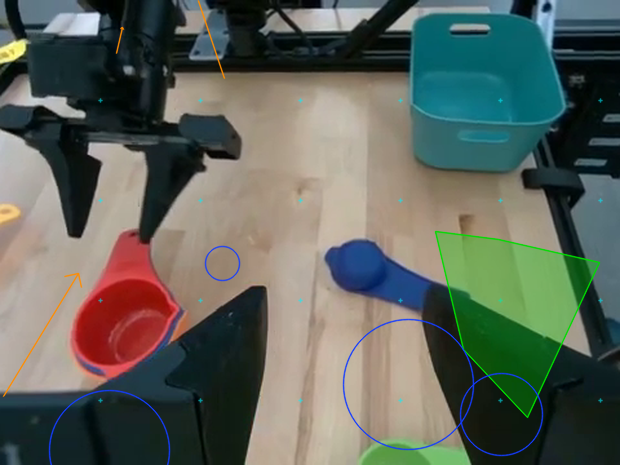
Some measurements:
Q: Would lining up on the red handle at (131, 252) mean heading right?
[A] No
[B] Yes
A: [A] No
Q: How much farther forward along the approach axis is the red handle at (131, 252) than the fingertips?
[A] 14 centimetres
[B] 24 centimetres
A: [B] 24 centimetres
